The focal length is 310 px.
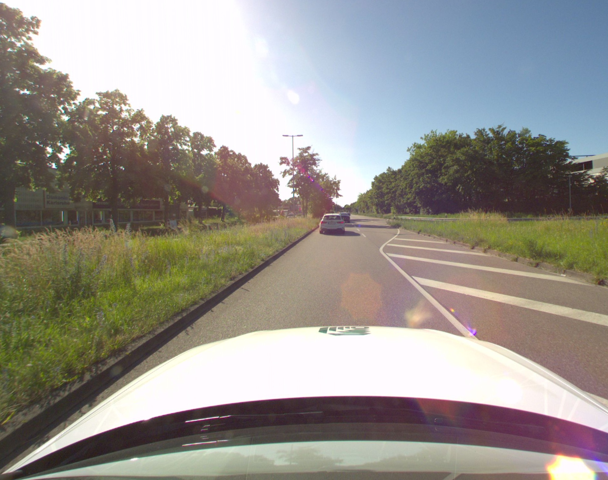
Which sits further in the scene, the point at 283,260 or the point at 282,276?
the point at 283,260

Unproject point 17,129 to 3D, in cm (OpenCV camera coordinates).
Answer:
(-1904, -747, 2252)

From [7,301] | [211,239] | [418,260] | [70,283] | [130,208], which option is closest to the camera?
[7,301]

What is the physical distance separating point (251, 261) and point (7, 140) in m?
26.3

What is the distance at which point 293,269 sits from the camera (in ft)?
27.6

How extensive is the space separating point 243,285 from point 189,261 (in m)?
1.51

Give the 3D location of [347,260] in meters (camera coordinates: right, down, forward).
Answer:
(1.38, 0.63, 9.62)

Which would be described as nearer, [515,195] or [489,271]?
[489,271]

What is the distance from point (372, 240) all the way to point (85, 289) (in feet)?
42.4

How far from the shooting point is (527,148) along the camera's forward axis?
34297mm

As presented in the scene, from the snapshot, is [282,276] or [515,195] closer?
[282,276]

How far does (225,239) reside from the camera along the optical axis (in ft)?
40.1

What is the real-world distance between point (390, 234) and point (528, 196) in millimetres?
28108

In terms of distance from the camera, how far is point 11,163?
2472cm

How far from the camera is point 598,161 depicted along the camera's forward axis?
3818cm

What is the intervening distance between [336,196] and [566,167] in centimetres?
4475

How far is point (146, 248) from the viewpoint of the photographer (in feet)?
22.3

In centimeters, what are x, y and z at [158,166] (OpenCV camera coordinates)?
(-1619, -839, 3648)

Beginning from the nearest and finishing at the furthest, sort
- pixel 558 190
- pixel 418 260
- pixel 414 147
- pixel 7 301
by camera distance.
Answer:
pixel 7 301 → pixel 418 260 → pixel 558 190 → pixel 414 147

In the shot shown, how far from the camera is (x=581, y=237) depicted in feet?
31.2

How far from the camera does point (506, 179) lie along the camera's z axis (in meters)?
38.8

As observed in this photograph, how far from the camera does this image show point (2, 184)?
24.3m

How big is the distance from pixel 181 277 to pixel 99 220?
45.9 m
